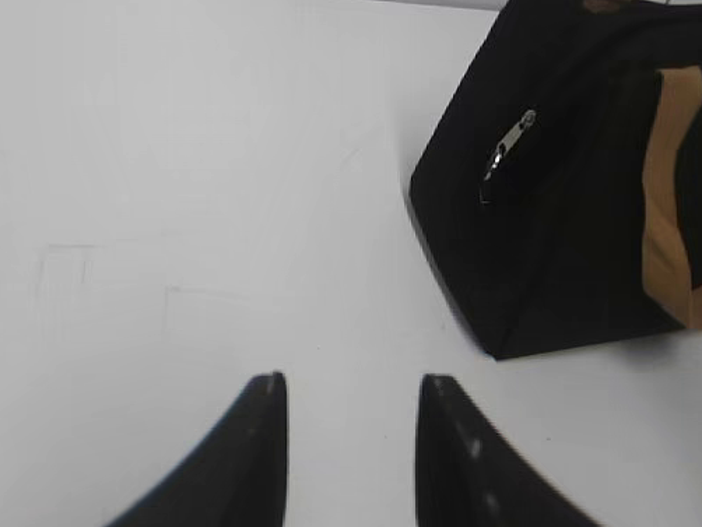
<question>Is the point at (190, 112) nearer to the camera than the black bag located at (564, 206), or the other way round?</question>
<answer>The black bag located at (564, 206).</answer>
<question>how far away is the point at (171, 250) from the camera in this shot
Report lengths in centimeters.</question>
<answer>Around 46.2 cm.</answer>
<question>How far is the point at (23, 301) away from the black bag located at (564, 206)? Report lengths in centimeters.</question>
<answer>Around 32.1 cm.</answer>
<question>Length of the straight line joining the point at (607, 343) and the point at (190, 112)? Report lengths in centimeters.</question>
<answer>Around 36.4 cm.</answer>
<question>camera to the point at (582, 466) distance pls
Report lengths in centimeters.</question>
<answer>Around 39.8 cm.</answer>
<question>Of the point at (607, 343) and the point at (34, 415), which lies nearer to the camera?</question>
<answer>The point at (34, 415).</answer>
